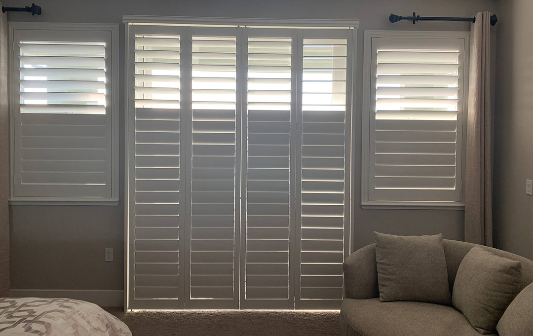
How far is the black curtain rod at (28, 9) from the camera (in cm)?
284.0
